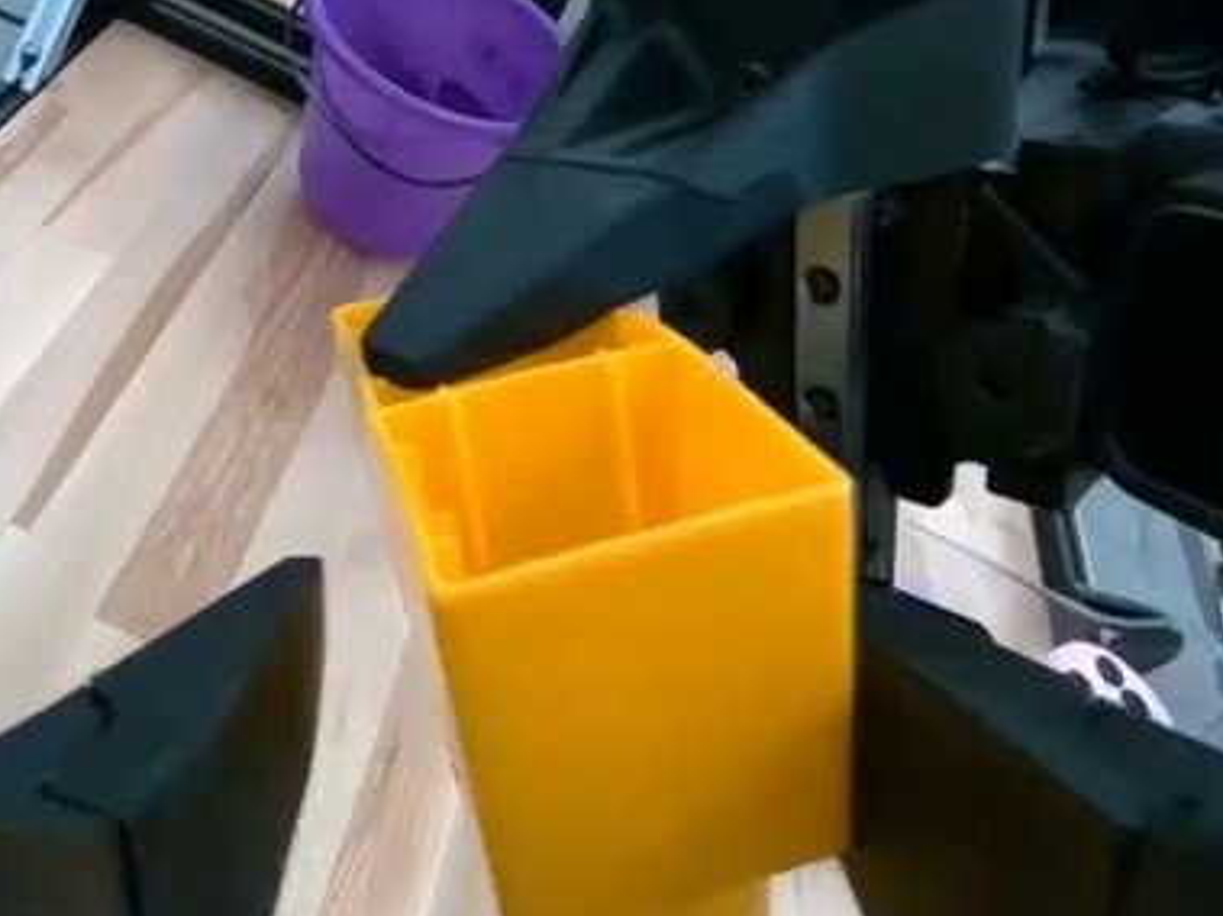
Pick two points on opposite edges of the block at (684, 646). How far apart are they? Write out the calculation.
Physical span ≈ 3.2 cm
Edges: (452, 710), (853, 601)
Span in pixels = √((853 − 452)² + (710 − 601)²) = 416 px
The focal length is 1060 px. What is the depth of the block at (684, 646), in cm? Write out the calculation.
Distance = focal length × physical span ÷ span in pixels = 1060 × 3.2 ÷ 416 = 8.2 cm
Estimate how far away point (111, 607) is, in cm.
45.8
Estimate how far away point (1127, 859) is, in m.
0.058
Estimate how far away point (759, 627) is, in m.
0.081
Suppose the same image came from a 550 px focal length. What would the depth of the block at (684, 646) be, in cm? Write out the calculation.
Distance = focal length × physical span ÷ span in pixels = 550 × 3.2 ÷ 416 = 4.2 cm
